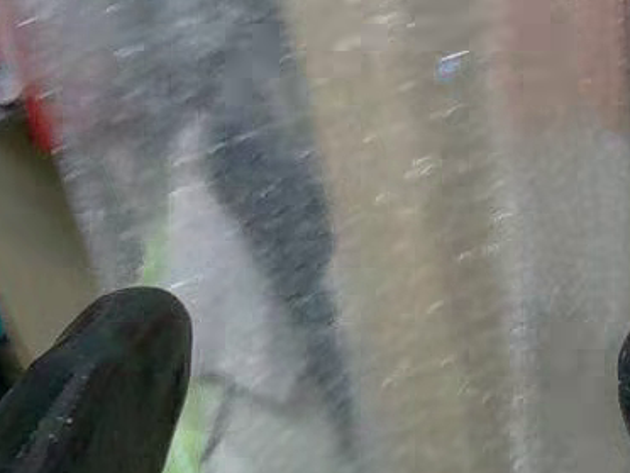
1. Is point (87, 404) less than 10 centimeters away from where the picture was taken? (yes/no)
Yes
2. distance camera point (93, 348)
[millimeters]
76
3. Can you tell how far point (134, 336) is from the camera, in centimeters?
8.1
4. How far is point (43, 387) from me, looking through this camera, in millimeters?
70
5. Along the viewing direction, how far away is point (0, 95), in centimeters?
63.8
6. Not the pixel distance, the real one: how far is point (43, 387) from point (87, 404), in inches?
0.2
